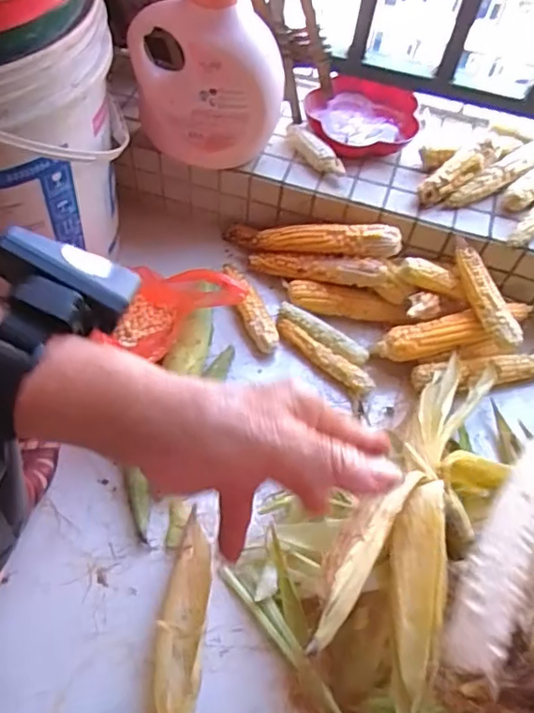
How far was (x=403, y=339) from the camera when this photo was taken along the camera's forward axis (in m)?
0.807

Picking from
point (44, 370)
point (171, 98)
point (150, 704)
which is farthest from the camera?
point (171, 98)

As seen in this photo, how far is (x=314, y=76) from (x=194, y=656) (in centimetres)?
86.7

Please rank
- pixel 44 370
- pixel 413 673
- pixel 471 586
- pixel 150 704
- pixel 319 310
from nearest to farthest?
pixel 44 370
pixel 471 586
pixel 413 673
pixel 150 704
pixel 319 310

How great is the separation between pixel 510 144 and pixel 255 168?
1.242 feet

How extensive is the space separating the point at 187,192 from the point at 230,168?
0.333ft

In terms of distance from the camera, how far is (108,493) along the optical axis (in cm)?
72.9

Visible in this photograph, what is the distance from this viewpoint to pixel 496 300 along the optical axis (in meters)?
0.799

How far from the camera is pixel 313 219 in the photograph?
0.884m

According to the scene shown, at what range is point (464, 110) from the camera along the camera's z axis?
0.951 metres

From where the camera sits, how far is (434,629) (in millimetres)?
574

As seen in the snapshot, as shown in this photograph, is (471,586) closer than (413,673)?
Yes

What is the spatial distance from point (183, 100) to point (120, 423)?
0.640 metres

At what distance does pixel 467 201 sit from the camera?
0.849 m

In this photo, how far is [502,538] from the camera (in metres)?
0.500

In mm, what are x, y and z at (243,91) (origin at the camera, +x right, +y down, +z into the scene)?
(-33, -347, 738)

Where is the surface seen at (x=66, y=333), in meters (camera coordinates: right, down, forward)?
(-0.095, -0.011, 0.267)

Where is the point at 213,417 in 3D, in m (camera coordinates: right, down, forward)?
(-0.024, 0.025, 0.256)

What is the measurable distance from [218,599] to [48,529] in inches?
8.64

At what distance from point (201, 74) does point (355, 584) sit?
616mm

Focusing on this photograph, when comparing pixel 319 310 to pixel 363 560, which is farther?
pixel 319 310

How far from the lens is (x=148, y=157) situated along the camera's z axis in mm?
882

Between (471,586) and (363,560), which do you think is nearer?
(471,586)
